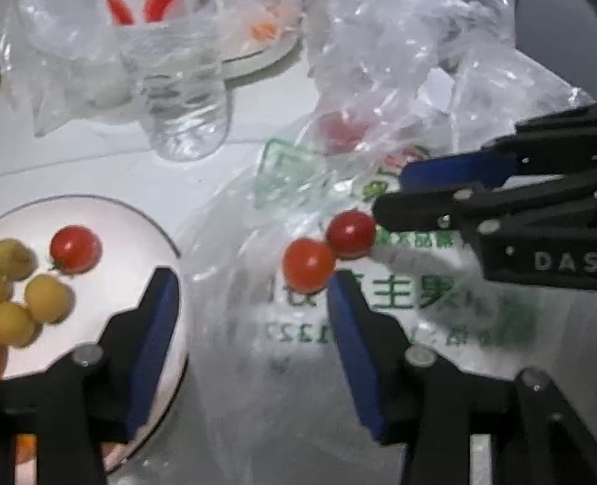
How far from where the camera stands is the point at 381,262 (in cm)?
22.4

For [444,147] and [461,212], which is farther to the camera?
[444,147]

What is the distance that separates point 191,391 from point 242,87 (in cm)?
27.1

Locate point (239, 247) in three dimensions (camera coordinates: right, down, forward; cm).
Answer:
(-3.1, 0.3, 20.7)

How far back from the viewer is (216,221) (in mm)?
200

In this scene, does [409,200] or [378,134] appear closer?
[409,200]

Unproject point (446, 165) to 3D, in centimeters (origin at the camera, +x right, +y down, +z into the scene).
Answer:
(7.2, -3.5, 18.0)

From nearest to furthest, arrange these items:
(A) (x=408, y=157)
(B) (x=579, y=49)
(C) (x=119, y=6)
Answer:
(C) (x=119, y=6), (A) (x=408, y=157), (B) (x=579, y=49)

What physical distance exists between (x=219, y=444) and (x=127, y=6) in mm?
236

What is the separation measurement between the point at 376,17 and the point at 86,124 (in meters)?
0.27

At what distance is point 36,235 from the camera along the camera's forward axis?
210mm

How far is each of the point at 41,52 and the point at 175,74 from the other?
0.429 feet

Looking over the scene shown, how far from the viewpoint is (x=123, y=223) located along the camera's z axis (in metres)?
0.21

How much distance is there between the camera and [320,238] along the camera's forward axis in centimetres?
23.0

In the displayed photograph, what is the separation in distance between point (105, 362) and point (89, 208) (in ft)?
0.54

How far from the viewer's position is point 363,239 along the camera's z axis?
21.2 centimetres

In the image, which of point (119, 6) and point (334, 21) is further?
point (334, 21)

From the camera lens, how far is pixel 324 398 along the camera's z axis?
0.577 ft

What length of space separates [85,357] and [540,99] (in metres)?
0.29

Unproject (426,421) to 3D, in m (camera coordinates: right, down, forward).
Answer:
(0.024, 0.034, 0.067)

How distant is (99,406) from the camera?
6.8cm

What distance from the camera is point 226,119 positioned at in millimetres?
290

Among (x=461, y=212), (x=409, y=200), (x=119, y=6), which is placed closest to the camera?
(x=461, y=212)
